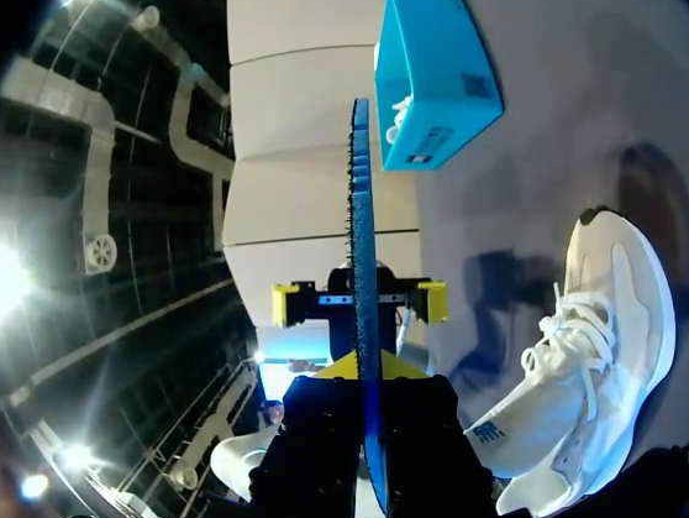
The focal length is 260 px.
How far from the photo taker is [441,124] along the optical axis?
351mm

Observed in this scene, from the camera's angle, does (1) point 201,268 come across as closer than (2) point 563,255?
No

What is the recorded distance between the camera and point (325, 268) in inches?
69.05

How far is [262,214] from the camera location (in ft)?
5.53

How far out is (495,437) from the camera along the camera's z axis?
0.11 meters

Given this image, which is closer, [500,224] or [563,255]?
[563,255]

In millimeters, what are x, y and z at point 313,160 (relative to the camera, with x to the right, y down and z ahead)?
(-240, -715, 1789)

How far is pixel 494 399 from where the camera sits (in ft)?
1.20

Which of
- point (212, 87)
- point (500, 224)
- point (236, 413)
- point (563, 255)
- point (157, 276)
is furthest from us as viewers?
point (236, 413)

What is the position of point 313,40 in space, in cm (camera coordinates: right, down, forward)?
(-28.2, -158.7, 139.3)

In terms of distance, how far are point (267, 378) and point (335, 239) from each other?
4.173 ft

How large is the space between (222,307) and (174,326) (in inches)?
64.20

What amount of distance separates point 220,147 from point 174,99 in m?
2.09

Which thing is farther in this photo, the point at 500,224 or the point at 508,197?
the point at 500,224

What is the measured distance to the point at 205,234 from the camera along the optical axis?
6115 millimetres

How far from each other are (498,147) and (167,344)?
676.5 cm

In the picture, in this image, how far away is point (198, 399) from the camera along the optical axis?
17.687 feet

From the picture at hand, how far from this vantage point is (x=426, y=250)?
0.80 metres

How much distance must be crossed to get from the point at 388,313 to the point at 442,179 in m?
0.47

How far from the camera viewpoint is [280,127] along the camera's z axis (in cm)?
174.8

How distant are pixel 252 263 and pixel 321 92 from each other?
132.6 cm

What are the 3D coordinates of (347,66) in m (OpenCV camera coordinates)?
(-0.016, -1.398, 1.515)

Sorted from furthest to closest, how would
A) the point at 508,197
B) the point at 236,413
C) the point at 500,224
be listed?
the point at 236,413
the point at 500,224
the point at 508,197
